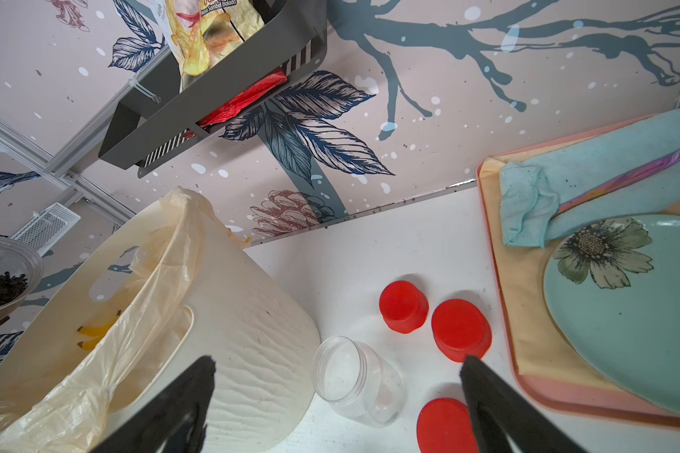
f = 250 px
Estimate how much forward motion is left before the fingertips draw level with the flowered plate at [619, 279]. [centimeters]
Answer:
17.0
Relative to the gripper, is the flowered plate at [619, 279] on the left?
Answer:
No
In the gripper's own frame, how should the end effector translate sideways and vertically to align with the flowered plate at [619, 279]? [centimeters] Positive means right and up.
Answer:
(31.8, -9.2)
